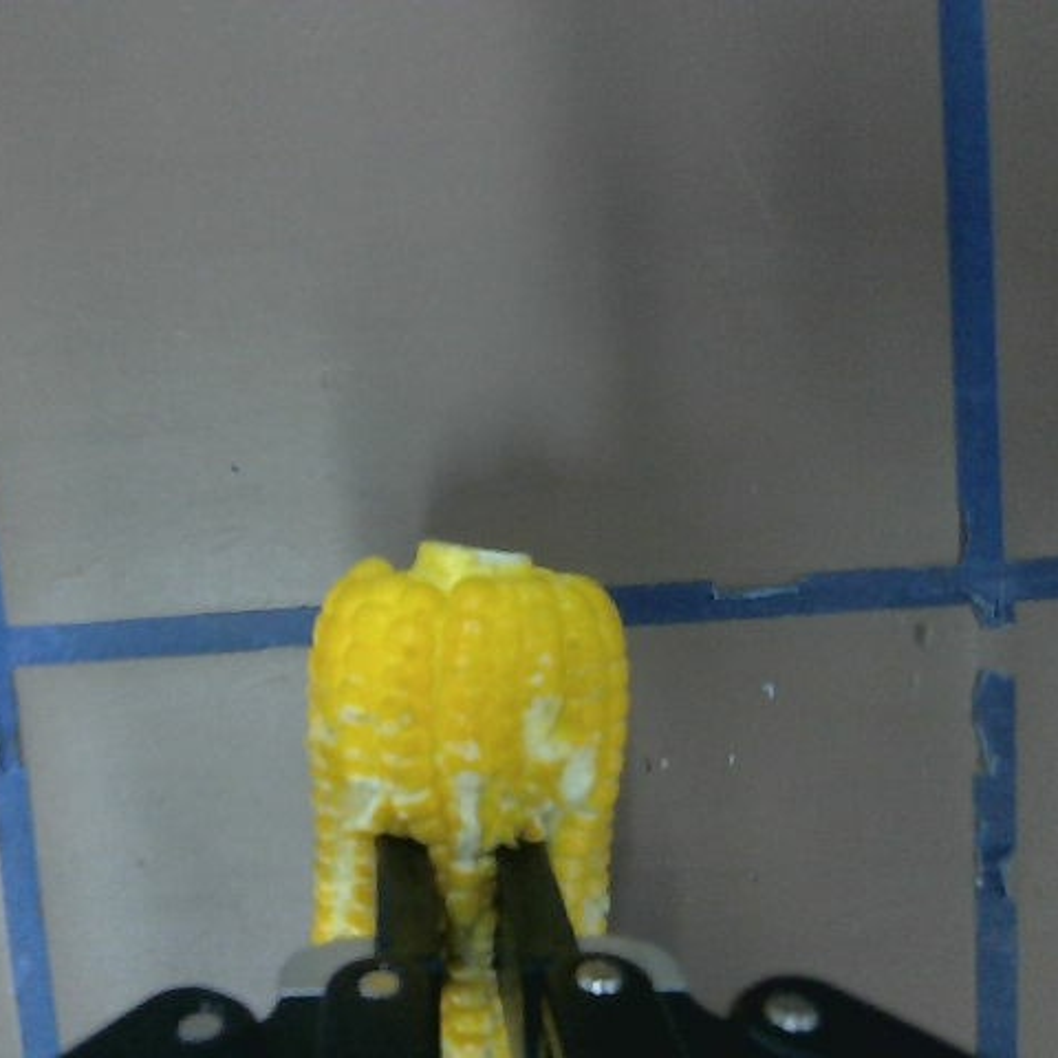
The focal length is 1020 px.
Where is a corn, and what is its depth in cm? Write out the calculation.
Position in the image: (468, 673)
Opposite edges: (314, 800), (616, 800)
Span in the image = 616 − 314 = 302 px
Real span ≈ 4.7 cm
Distance = focal length × real span ÷ span in the image = 1020 × 4.7 ÷ 302 = 15.9 cm
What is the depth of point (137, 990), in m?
0.259
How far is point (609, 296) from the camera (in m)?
0.234
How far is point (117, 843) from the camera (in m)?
0.255
